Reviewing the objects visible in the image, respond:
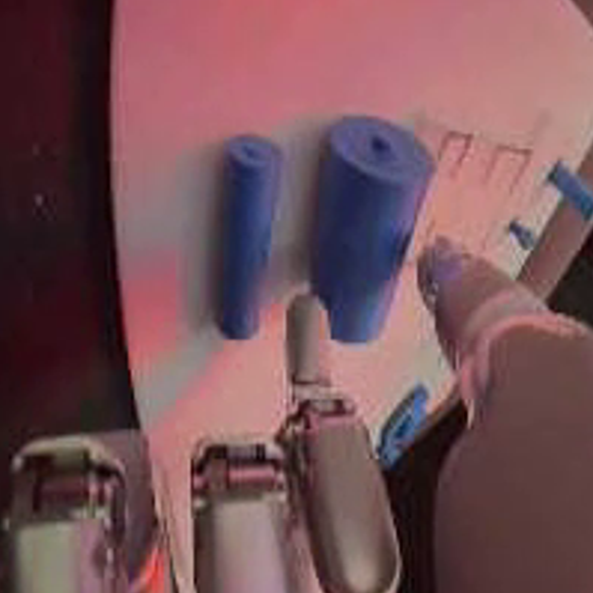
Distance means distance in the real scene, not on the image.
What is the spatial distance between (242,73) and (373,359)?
171 mm

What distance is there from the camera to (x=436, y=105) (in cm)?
14.1

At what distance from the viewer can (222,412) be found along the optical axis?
0.548 ft

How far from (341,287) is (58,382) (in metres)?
0.091

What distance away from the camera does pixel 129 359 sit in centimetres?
12.3

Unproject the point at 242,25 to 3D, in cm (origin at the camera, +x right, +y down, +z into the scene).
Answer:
(-1.4, -5.0, 8.9)

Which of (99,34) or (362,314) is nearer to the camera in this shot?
(99,34)

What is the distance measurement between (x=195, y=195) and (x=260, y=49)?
3.4 cm

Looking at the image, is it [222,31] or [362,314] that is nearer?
[222,31]

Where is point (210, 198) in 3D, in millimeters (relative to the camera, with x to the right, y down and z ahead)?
(-24, -22, 111)

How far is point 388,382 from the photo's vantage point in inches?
11.20

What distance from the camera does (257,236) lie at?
0.107 meters

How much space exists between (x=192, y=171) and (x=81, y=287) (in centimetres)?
3.8

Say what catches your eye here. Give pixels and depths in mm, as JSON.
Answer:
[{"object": "thick blue cylinder", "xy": [368, 222], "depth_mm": 112}, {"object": "thin blue bar", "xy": [248, 227], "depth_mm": 105}]

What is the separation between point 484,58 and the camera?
0.458ft

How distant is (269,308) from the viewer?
0.151 m

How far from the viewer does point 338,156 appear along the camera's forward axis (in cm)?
10.8

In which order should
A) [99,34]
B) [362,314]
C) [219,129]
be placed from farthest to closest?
[362,314], [219,129], [99,34]
